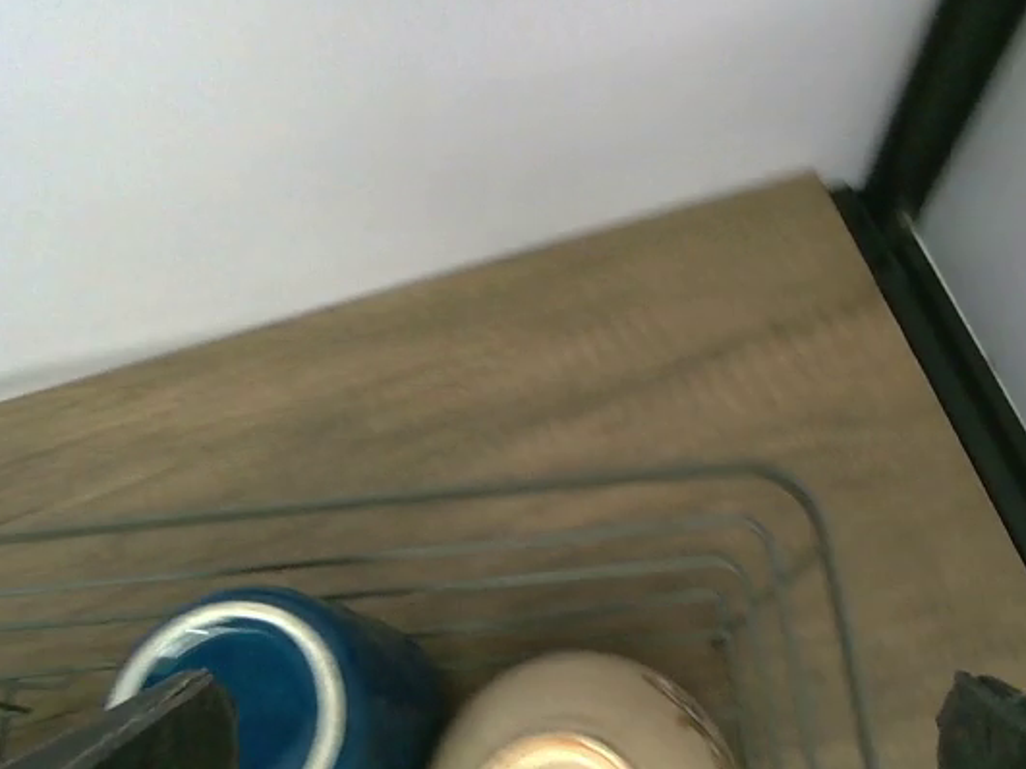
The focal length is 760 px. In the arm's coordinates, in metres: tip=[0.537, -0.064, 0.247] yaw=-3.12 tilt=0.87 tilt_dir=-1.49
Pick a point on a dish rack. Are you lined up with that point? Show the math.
Dish rack: pixel (692, 569)
Going straight down, the gripper lands at: (620, 761)
Error right in the image ≈ 0.030 m
Error up in the image ≈ 0.081 m
Image right, in the arm's axes = (cos(yaw), sin(yaw)) = (cos(-3.12), sin(-3.12)) = (-1.000, -0.022)
Image up, in the arm's axes = (-sin(yaw), cos(yaw)) = (0.022, -1.000)
Move = error right × image right + error up × image up = 0.030 × (-1.000, -0.022) + 0.081 × (0.022, -1.000) = (-0.028, -0.082) m
Goal = tip + move = (0.537, -0.064) + (-0.028, -0.082) = (0.509, -0.146) m
Distance to move = √((-0.028)² + (-0.082)²) = 0.087 m
Lined up (within 0.02 m)? 0.087 ≥ 0.02, so no
